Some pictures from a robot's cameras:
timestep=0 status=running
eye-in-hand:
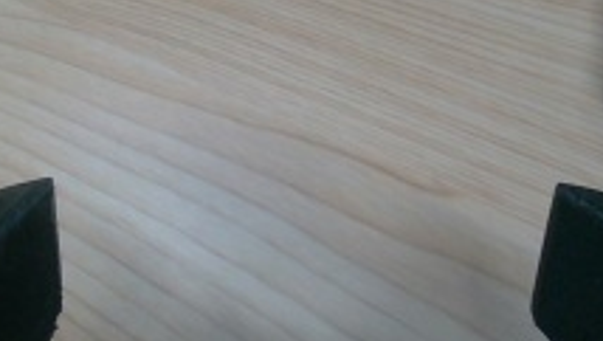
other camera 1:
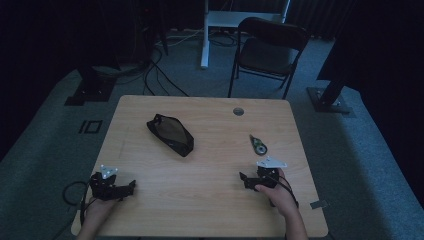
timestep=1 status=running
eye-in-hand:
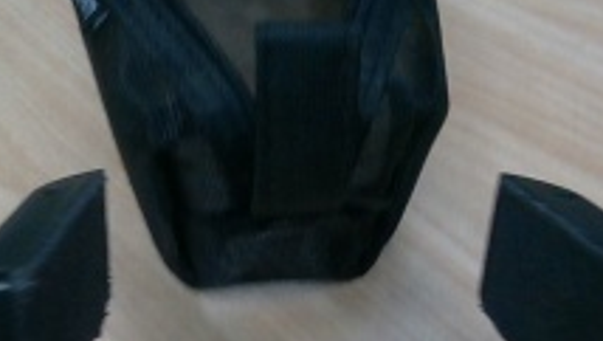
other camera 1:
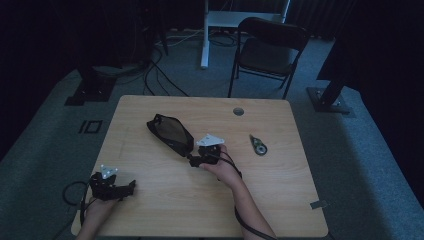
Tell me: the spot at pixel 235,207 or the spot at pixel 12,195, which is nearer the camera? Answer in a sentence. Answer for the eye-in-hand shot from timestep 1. Looking at the spot at pixel 235,207 and the spot at pixel 12,195, what sits nearer the lens is the spot at pixel 235,207.
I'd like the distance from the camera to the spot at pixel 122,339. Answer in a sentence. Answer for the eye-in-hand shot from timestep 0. The spot at pixel 122,339 has a depth from the camera of 125 millimeters.
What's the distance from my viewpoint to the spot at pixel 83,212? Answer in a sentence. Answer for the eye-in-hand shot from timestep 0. The depth at the spot at pixel 83,212 is 143 millimeters.
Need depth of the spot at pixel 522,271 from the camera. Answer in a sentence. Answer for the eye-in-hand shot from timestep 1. The camera is separated from the spot at pixel 522,271 by 95 millimeters.
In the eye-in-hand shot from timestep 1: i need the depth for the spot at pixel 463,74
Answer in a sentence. In camera coordinates, the spot at pixel 463,74 has a depth of 232 millimeters.
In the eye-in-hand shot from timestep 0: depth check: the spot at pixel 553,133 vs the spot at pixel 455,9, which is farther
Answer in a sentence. Of the pair the spot at pixel 553,133 and the spot at pixel 455,9, the one farther out is the spot at pixel 455,9.
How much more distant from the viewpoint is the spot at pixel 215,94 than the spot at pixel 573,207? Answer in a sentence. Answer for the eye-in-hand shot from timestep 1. Along the viewing axis, the spot at pixel 215,94 lies beyond the spot at pixel 573,207 by 30 millimeters.
